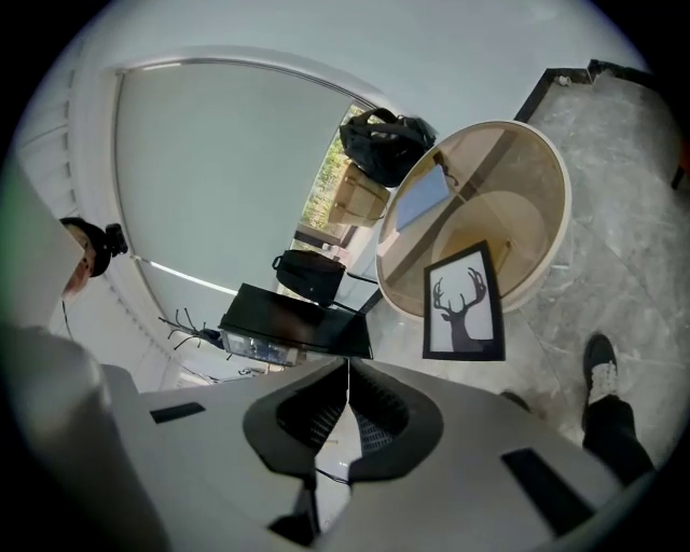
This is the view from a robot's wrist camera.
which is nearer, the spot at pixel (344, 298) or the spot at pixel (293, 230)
spot at pixel (293, 230)
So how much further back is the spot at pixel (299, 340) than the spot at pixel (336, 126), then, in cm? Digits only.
35.5
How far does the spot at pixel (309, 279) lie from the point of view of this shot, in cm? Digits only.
116.1
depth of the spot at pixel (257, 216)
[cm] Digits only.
100.7
